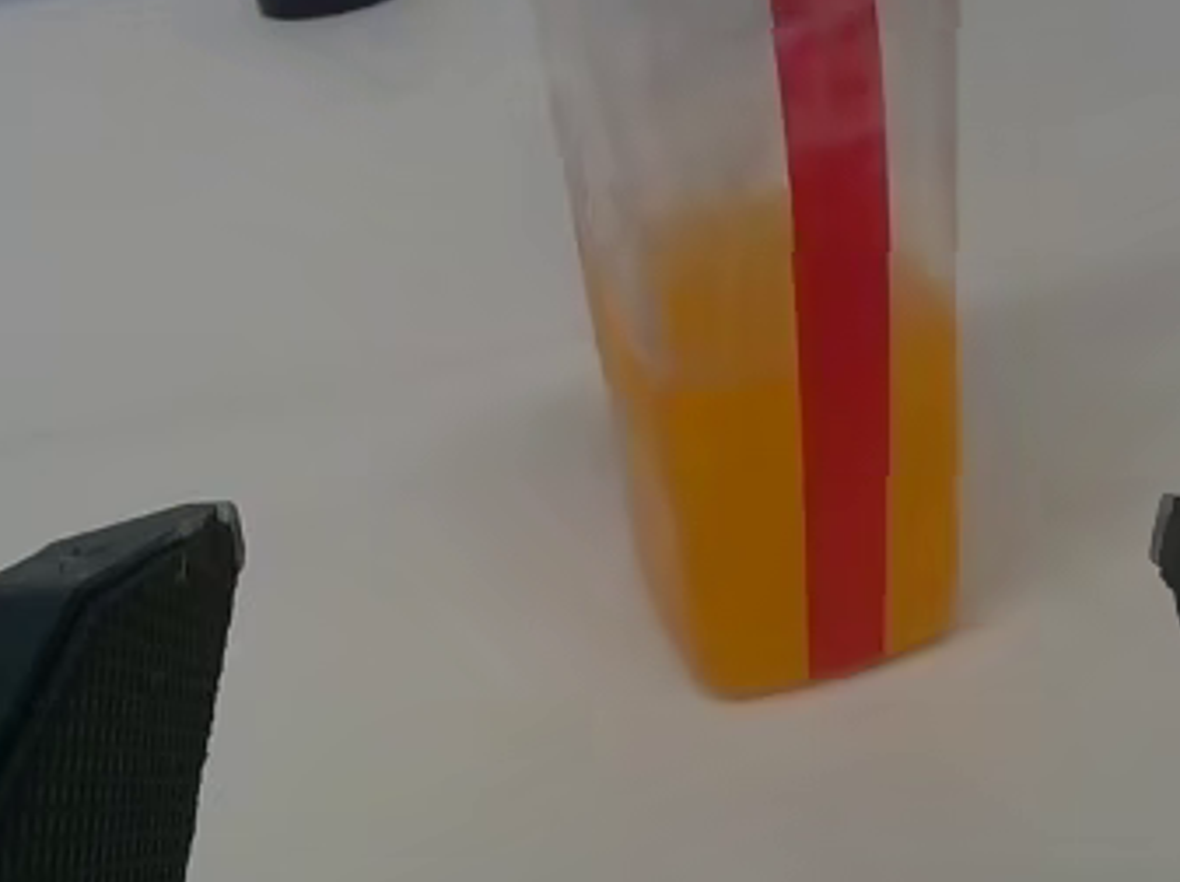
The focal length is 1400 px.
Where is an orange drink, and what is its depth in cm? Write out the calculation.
Location: (712, 456)
Endpoints: (561, 145), (953, 130)
Size in the image = sqrt((953 - 561)^2 + (145 - 130)^2) = 392 px
Actual size ≈ 4.8 cm
Distance from the camera = focal length * actual size / size in the image = 1400 * 4.8 / 392 = 17.1 cm
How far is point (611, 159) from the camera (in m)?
0.168
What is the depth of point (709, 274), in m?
0.172
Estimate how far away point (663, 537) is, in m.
0.204
